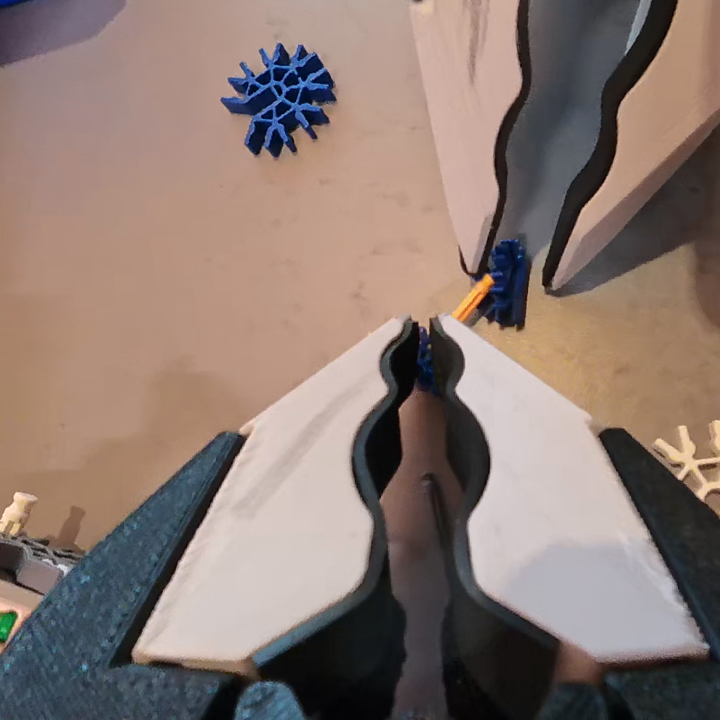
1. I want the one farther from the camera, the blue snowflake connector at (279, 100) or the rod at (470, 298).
the blue snowflake connector
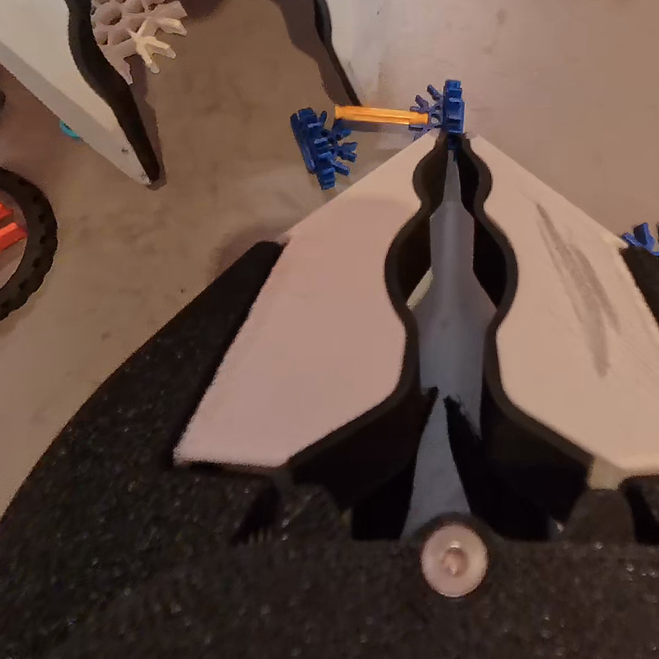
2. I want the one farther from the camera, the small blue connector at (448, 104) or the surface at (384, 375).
the small blue connector at (448, 104)
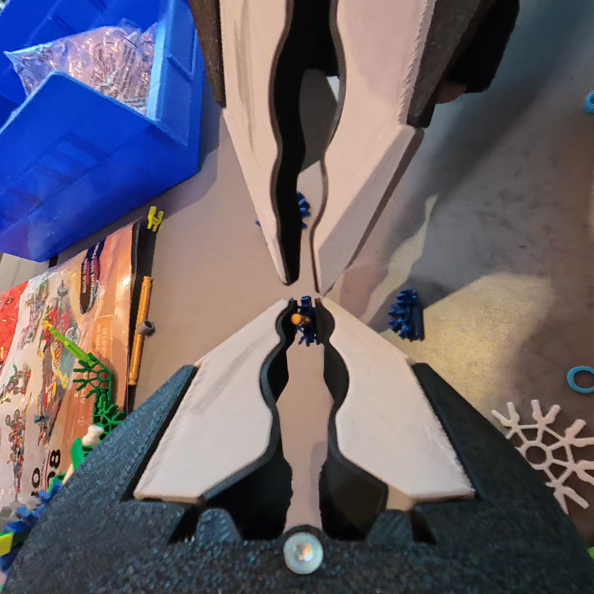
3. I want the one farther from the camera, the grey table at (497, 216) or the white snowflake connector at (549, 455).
the grey table
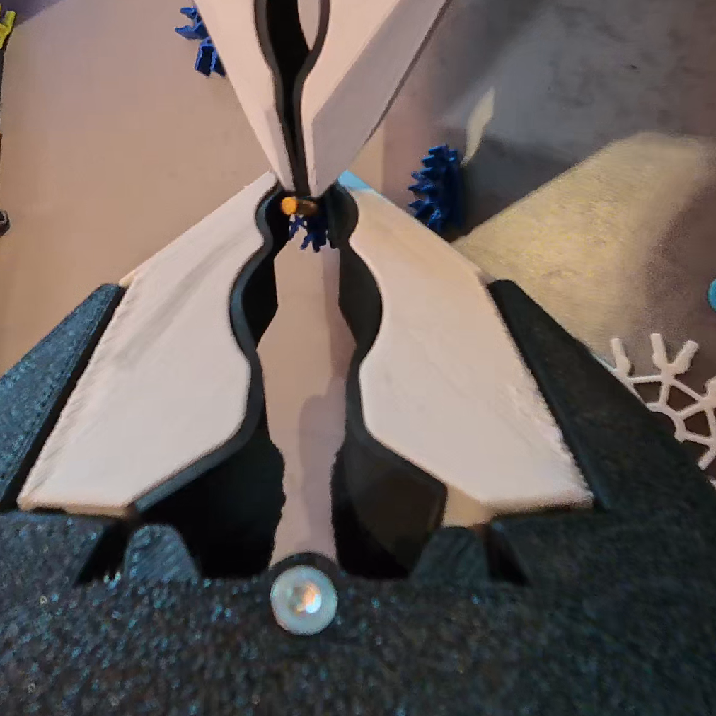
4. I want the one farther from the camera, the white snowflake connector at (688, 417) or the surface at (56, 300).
the surface at (56, 300)
